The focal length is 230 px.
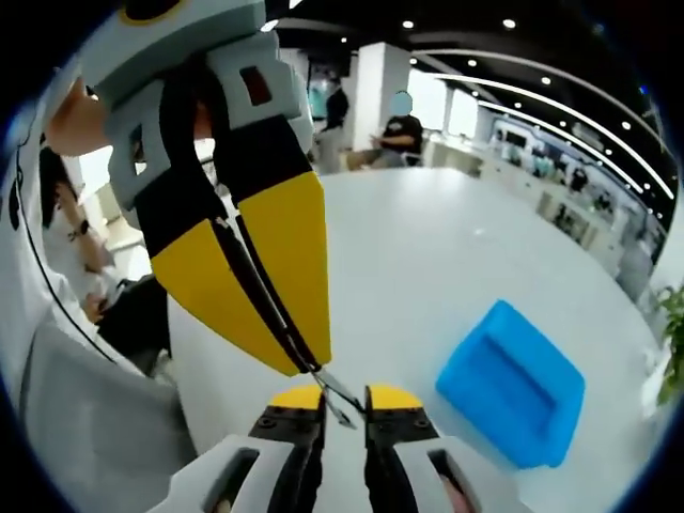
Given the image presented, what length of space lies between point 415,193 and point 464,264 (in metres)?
0.317

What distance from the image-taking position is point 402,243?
1.277 ft

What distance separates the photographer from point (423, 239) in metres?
0.406

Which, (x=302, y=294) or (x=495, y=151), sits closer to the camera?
(x=302, y=294)

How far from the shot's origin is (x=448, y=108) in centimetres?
325.4

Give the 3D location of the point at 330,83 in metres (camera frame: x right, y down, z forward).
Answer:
(-0.112, -1.489, 1.318)

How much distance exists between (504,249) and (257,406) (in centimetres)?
52.9

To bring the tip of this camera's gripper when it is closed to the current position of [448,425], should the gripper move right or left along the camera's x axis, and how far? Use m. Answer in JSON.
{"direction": "right", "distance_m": 0.094}

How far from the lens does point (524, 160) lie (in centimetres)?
274.9

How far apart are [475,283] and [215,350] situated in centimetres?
37.2

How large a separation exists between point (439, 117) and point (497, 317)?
185.08 inches

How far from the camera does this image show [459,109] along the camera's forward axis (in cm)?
328.2

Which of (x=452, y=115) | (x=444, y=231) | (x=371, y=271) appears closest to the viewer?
(x=371, y=271)

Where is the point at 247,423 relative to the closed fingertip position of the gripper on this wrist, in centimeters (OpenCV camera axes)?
(-9.1, 7.2, 3.2)

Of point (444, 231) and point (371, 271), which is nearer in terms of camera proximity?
point (371, 271)

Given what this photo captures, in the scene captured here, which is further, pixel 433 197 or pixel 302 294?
pixel 433 197

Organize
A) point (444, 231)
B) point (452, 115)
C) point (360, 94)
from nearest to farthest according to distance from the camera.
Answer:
point (444, 231)
point (360, 94)
point (452, 115)

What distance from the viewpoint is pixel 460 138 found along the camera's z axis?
10.309 feet

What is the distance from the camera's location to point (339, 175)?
26.20 inches

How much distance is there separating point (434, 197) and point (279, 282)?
0.641 m

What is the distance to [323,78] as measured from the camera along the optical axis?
1.224m

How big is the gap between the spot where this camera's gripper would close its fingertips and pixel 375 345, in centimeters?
11.3

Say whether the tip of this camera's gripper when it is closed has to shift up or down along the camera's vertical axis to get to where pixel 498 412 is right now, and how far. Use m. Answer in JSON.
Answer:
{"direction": "down", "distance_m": 0.055}

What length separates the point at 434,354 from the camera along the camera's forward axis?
8.96 inches

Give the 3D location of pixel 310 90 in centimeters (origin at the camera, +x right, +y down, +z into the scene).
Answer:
(-25.6, -136.1, 126.5)

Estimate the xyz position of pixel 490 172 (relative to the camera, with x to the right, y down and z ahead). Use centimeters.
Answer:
(152.9, -107.2, 187.3)

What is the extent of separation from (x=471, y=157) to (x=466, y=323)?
2849 mm
